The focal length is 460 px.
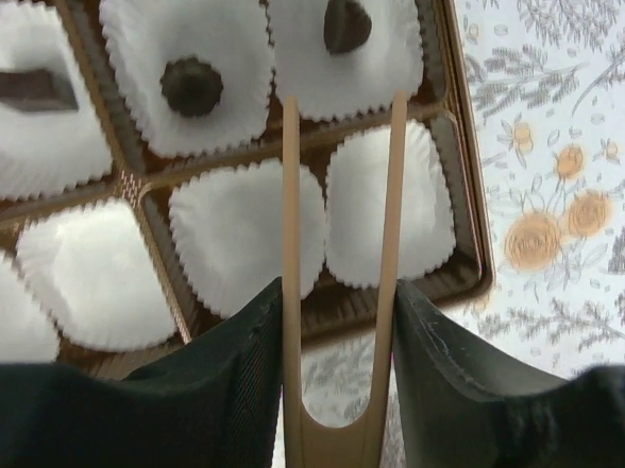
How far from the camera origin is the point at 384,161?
0.819ft

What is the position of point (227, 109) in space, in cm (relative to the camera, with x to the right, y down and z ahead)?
(-4.2, -6.2, 23.3)

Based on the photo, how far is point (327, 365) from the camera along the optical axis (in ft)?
0.982

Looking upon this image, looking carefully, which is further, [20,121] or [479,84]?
[479,84]

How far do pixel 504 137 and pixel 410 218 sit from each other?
0.075 metres

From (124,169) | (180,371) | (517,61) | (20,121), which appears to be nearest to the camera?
(180,371)

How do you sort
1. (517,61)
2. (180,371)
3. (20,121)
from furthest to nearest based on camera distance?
(517,61) > (20,121) > (180,371)

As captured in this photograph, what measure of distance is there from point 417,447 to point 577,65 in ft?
0.854

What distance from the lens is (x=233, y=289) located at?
0.877 feet

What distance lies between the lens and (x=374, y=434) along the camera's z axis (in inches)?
5.09

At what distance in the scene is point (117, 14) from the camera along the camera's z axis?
21.6 centimetres

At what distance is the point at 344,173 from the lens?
0.817ft

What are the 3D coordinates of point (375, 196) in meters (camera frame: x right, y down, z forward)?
(0.036, -0.021, 0.257)

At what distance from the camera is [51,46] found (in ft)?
0.708

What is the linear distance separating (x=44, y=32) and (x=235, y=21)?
0.281ft

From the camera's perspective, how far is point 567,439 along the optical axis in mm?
38

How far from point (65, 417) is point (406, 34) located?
0.240 metres

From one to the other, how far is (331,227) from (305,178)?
0.099 ft

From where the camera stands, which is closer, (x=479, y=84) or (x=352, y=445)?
(x=352, y=445)

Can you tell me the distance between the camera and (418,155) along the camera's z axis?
25.7 cm

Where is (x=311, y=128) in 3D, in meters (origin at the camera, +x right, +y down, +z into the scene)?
(0.000, -0.055, 0.239)

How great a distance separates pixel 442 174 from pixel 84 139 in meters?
0.188

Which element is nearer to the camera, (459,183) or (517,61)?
(459,183)
